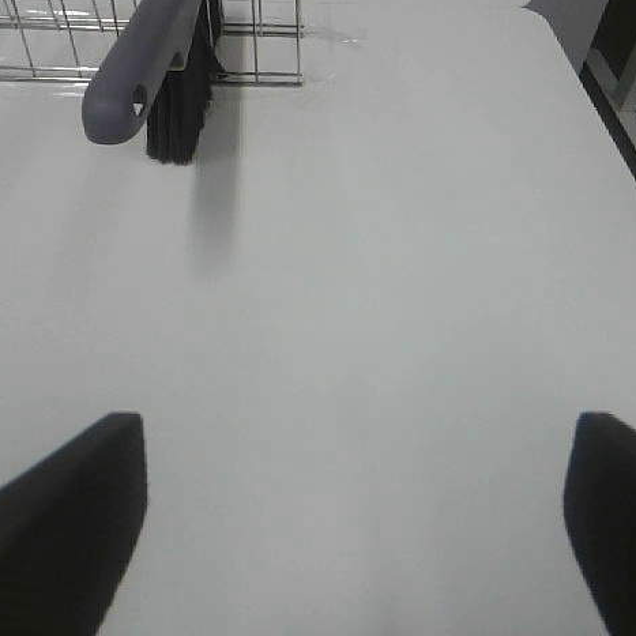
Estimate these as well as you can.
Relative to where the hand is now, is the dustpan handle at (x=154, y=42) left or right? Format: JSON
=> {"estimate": "left"}
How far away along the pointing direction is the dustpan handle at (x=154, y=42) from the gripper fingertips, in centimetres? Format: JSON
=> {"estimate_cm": 31.6}
